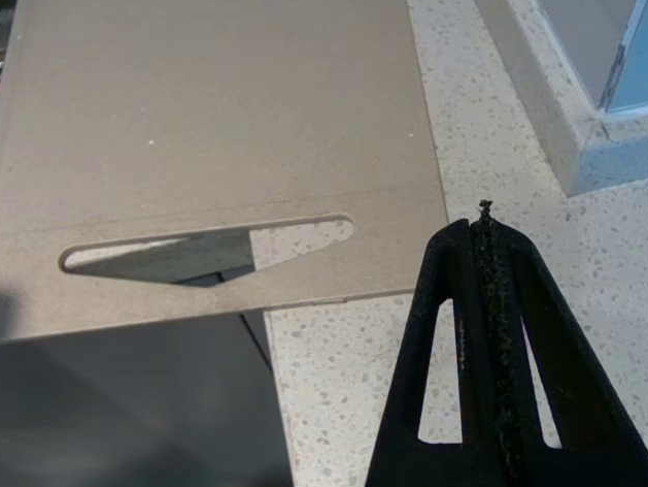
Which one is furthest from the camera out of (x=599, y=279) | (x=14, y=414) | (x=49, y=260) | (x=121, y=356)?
(x=14, y=414)

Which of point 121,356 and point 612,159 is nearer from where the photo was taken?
point 612,159

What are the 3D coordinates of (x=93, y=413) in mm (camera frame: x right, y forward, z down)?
(-169, 515, 127)

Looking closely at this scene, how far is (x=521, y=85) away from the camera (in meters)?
0.389

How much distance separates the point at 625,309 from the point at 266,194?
0.663ft

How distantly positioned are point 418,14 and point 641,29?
19.7 cm

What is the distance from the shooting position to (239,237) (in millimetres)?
371

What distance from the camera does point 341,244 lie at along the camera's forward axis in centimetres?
35.5

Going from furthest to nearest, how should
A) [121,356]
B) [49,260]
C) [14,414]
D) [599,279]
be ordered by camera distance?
[14,414], [121,356], [49,260], [599,279]

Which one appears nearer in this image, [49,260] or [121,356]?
[49,260]

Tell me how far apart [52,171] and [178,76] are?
0.093m

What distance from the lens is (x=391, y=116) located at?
399 mm

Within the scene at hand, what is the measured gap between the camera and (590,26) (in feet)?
1.018

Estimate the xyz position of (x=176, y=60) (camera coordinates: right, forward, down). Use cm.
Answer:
(-9.0, 43.4, -11.4)

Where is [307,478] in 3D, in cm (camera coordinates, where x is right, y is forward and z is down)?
(-0.6, 28.4, 10.1)

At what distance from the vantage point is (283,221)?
0.366 m

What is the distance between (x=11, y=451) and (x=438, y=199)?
413 mm

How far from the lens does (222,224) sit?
371 mm

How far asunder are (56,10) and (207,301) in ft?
0.799

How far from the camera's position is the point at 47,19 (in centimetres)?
46.1

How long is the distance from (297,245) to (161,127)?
0.382ft

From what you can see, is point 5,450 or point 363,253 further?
point 5,450

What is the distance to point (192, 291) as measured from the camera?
13.89 inches
